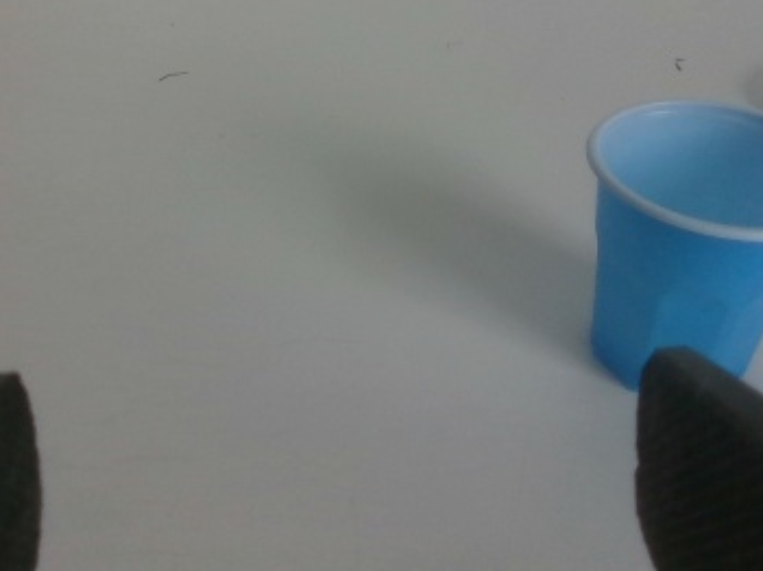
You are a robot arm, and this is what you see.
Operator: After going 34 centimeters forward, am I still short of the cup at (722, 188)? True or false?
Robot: False.
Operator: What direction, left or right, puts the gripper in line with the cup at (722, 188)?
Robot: Right.
